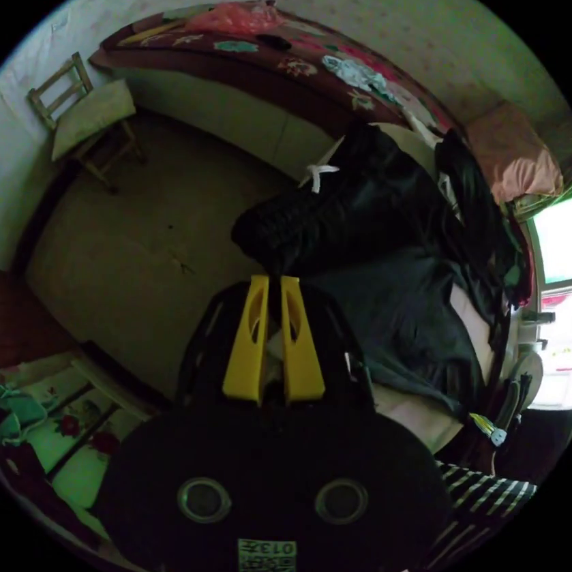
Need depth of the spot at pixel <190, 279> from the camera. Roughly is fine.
124cm, roughly.
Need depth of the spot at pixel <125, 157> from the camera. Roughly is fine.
113cm, roughly.
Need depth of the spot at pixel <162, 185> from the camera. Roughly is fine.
122cm, roughly.
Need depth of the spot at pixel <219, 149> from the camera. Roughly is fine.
135cm, roughly.
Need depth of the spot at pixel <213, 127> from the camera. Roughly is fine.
107cm, roughly.
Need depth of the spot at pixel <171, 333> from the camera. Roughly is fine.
117cm, roughly.
